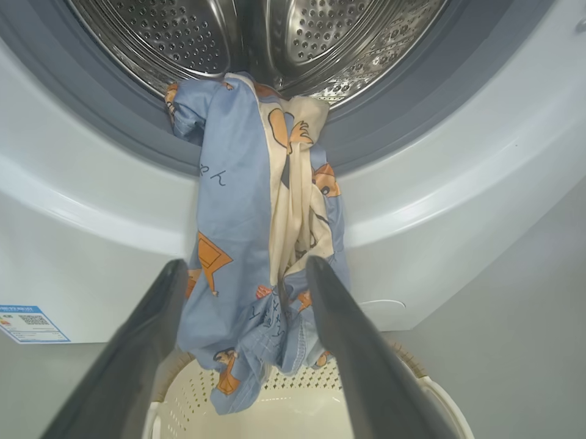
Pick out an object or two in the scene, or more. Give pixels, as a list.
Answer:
- drum [206,36]

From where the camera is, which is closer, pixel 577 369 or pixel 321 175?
pixel 321 175

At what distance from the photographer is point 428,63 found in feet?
0.705

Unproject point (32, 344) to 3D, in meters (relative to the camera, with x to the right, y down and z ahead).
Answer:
(-0.351, 0.171, 0.356)

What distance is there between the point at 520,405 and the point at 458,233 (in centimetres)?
33.8

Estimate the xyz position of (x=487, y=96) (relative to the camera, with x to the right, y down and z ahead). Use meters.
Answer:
(0.131, -0.083, 0.212)

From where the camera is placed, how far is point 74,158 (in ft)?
0.598

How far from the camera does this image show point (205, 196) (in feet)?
0.627

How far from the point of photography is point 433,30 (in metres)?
0.217

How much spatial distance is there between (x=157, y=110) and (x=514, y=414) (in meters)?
0.588

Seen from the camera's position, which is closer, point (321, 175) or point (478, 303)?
point (321, 175)

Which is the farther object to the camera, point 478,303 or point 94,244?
point 478,303

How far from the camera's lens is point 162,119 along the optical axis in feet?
0.678

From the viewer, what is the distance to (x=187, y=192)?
223mm

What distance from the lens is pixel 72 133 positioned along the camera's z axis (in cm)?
17.0

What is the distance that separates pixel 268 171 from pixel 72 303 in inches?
10.20

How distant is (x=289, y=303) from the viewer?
239mm

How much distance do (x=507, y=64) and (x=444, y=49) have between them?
1.53 inches
